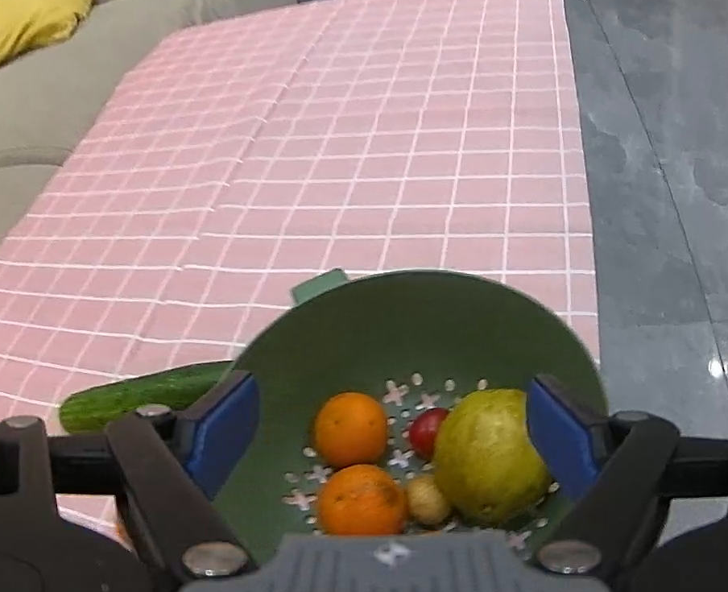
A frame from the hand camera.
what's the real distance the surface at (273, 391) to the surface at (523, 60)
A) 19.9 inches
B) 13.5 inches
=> A)
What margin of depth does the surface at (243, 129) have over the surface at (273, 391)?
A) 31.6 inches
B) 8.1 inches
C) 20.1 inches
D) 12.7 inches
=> D)
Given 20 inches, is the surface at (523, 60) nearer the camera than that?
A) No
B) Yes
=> A)
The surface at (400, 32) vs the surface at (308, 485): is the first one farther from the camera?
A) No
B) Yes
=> B)
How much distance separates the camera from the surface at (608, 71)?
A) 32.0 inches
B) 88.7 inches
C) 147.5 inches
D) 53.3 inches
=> D)
